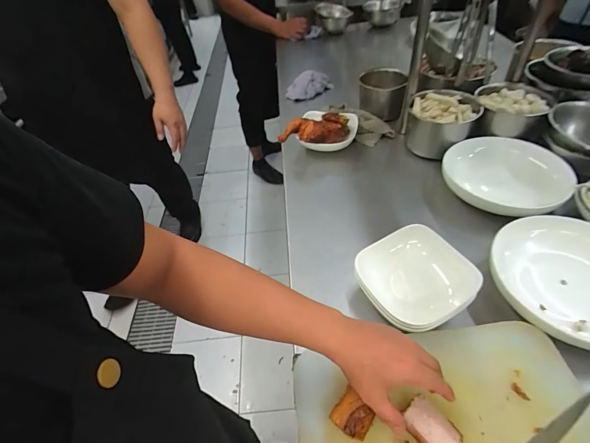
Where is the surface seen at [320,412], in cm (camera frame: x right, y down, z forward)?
(3.1, 23.5, 41.1)

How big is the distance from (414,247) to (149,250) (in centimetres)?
38.5

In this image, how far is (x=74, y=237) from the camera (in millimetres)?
220

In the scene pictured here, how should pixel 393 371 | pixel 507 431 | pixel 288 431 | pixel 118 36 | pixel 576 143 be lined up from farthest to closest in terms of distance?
pixel 288 431, pixel 118 36, pixel 576 143, pixel 507 431, pixel 393 371

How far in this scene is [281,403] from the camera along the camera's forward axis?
3.940 feet

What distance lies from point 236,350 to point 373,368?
1.123m

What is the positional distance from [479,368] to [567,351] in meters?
0.137

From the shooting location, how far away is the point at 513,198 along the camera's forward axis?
0.706 metres

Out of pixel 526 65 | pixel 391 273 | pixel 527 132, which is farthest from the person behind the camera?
pixel 526 65

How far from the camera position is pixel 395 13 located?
61.38 inches

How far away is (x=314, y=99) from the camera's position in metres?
1.091

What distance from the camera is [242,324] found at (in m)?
0.374

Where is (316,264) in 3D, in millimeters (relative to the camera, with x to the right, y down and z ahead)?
(50, 101, 785)

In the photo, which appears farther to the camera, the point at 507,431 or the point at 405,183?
the point at 405,183

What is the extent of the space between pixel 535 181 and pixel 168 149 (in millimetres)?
1211

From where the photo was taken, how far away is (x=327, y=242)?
778 millimetres

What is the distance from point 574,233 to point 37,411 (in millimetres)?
697

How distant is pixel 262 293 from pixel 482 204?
49.2 cm

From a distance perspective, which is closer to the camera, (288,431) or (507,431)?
(507,431)

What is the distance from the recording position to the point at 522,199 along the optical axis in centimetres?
69.7

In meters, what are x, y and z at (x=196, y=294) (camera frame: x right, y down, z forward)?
(-0.104, 0.077, 0.353)

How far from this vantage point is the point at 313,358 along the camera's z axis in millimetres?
464

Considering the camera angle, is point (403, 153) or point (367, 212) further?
point (403, 153)
